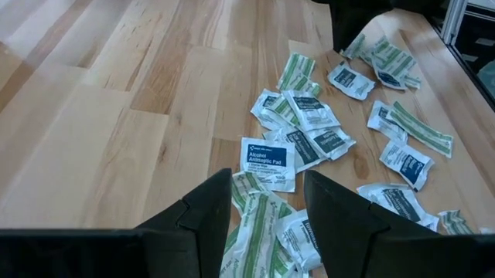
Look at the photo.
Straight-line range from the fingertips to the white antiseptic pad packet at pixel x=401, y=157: 0.225 meters.
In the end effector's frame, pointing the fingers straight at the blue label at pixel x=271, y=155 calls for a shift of 0.010 meters to the right and 0.039 meters down.
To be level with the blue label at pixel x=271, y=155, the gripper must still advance 0.122 meters.
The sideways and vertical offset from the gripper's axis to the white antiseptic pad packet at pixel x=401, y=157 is 0.155 meters to the right and 0.055 meters down.
